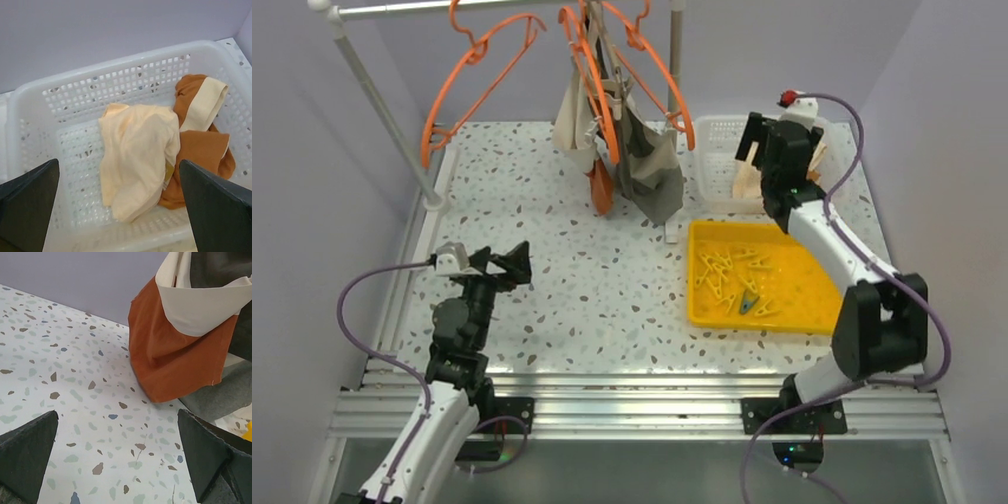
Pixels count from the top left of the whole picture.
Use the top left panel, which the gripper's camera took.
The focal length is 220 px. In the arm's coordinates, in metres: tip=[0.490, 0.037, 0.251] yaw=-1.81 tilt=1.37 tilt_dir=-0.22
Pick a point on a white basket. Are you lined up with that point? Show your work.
White basket: at (76, 93)
Where the gripper would land if lowered vertically: (130, 210)
Offset right in the image ≈ -0.085 m
Offset up in the image ≈ 0.182 m
Image right, in the arm's axes = (cos(yaw), sin(yaw)) = (cos(-1.81), sin(-1.81)) = (-0.237, -0.972)
Image up, in the arm's axes = (-sin(yaw), cos(yaw)) = (0.972, -0.237)
Move = offset right · image right + offset up · image up = -0.085 · (-0.237, -0.972) + 0.182 · (0.972, -0.237) = (0.197, 0.039) m
Goal = tip + move = (0.490, 0.037) + (0.197, 0.039) = (0.687, 0.076) m
Length of the move = √(0.197² + 0.039²) = 0.201 m
Lined up (within 0.02 m)? 0.201 ≥ 0.02, so no
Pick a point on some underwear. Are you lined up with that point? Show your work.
Underwear: at (135, 152)
Where the gripper would land if lowered vertically: (130, 210)
Offset right in the image ≈ 0.009 m
Offset up in the image ≈ 0.075 m
Image right, in the arm's axes = (cos(yaw), sin(yaw)) = (cos(-1.81), sin(-1.81)) = (-0.237, -0.972)
Image up, in the arm's axes = (-sin(yaw), cos(yaw)) = (0.972, -0.237)
Move = offset right · image right + offset up · image up = 0.009 · (-0.237, -0.972) + 0.075 · (0.972, -0.237) = (0.071, -0.027) m
Goal = tip + move = (0.490, 0.037) + (0.071, -0.027) = (0.561, 0.010) m
Length of the move = √(0.071² + (-0.027)²) = 0.076 m
Lined up (within 0.02 m)? 0.076 ≥ 0.02, so no
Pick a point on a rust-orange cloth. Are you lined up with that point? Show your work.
Rust-orange cloth: at (200, 149)
Where the gripper would land if lowered vertically: (130, 210)
Offset right in the image ≈ 0.103 m
Offset up in the image ≈ 0.083 m
Image right, in the arm's axes = (cos(yaw), sin(yaw)) = (cos(-1.81), sin(-1.81)) = (-0.237, -0.972)
Image up, in the arm's axes = (-sin(yaw), cos(yaw)) = (0.972, -0.237)
Move = offset right · image right + offset up · image up = 0.103 · (-0.237, -0.972) + 0.083 · (0.972, -0.237) = (0.056, -0.120) m
Goal = tip + move = (0.490, 0.037) + (0.056, -0.120) = (0.546, -0.083) m
Length of the move = √(0.056² + (-0.120)²) = 0.132 m
Lined up (within 0.02 m)? 0.132 ≥ 0.02, so no
